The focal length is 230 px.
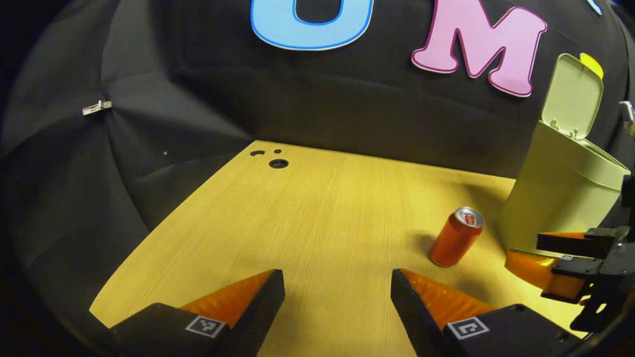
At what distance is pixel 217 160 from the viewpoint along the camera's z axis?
2.361ft

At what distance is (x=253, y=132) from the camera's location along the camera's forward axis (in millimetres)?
681

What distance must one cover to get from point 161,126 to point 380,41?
2.223ft

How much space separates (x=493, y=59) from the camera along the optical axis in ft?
1.187

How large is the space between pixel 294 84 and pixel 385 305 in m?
0.577

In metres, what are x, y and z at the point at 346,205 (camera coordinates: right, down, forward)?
(0.062, 0.065, 0.481)

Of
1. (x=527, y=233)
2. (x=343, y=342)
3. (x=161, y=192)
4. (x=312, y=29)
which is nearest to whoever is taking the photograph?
(x=343, y=342)

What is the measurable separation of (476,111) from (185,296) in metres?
0.754

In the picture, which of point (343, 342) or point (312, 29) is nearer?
point (343, 342)

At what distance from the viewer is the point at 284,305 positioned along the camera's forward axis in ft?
0.879

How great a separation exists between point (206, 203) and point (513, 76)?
0.811 meters

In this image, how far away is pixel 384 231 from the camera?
1.356ft

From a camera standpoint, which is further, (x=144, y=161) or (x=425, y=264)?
(x=144, y=161)

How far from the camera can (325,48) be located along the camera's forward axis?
46.2 centimetres

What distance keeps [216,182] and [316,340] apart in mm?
446

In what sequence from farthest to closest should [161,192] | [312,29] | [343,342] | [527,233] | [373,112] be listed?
[161,192], [373,112], [312,29], [527,233], [343,342]

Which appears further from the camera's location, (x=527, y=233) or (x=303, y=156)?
(x=303, y=156)

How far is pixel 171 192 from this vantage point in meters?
0.666

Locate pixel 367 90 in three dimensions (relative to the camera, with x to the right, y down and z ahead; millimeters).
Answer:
(122, -248, 523)

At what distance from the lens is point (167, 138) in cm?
61.4

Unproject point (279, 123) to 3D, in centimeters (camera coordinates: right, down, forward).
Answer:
(-11.2, -18.0, 64.4)

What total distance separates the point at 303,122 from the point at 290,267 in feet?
1.462

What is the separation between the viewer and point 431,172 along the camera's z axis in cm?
63.1
